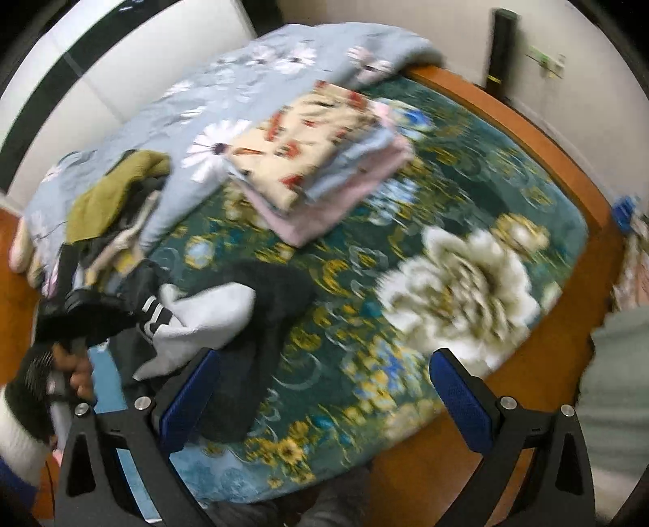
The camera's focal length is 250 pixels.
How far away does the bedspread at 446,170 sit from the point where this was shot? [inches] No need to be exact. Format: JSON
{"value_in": 16}
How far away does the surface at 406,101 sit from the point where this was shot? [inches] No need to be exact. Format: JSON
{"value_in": 19}
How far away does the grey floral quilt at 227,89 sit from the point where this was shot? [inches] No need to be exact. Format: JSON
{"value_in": 25}
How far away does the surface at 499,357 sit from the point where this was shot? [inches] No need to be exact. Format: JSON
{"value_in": 12}
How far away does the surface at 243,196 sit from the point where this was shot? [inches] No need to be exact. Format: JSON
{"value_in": 19}
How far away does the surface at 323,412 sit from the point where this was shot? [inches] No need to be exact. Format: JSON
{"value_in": 13}
